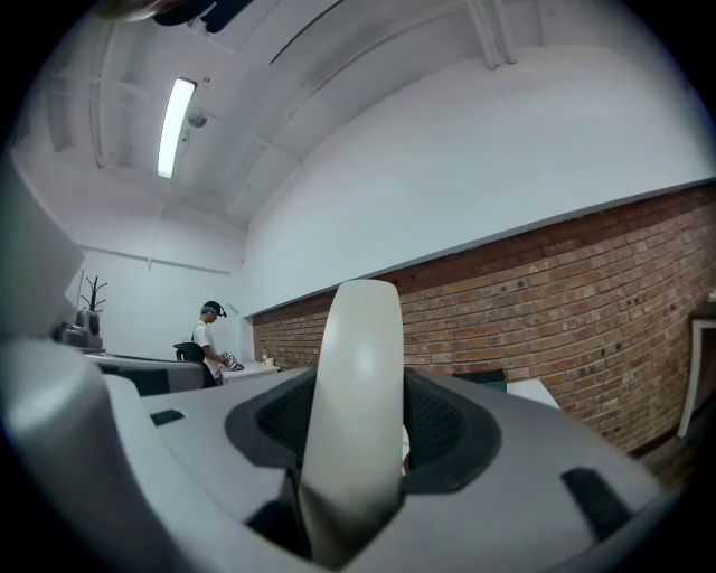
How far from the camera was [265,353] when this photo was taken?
193.0cm

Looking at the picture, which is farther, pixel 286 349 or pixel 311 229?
pixel 286 349

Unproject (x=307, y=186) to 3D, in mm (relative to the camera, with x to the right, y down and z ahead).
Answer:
(-576, -1072, 1621)

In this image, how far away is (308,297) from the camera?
56.84 inches

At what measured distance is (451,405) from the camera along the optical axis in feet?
0.167

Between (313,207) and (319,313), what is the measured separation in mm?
978

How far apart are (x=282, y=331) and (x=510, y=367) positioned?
1.997 m

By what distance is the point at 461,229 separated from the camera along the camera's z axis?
70.0 centimetres

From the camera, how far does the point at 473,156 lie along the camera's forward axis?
0.666 m

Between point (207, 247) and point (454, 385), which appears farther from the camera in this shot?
point (207, 247)

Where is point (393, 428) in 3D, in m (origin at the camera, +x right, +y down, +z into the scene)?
(0.017, 0.073, 0.071)

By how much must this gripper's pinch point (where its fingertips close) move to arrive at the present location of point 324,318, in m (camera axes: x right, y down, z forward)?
(-0.293, 0.218, 1.280)

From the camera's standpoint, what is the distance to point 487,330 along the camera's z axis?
699 mm

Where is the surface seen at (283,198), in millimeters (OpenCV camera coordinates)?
(-1004, -1138, 1949)

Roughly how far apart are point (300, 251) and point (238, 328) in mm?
1897

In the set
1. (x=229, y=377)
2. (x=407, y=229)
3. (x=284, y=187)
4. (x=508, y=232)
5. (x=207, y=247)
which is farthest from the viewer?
(x=207, y=247)

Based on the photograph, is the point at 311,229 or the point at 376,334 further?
the point at 311,229

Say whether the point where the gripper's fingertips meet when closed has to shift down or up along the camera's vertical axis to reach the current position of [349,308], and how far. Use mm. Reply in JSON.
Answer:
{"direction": "up", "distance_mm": 39}

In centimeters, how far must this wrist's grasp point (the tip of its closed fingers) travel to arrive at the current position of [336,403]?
3.2

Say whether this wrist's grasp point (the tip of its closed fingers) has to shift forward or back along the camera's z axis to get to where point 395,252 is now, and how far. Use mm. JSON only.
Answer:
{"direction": "forward", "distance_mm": 794}

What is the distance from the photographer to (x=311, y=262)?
1.358m

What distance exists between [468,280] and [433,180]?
0.570 m

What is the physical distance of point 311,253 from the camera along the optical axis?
1373 mm

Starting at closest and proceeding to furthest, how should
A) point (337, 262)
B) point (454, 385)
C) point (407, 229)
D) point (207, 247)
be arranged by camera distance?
point (454, 385) < point (407, 229) < point (337, 262) < point (207, 247)

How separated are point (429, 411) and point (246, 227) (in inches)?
149.11

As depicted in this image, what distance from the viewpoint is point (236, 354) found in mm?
2165

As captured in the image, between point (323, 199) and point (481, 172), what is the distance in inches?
47.39
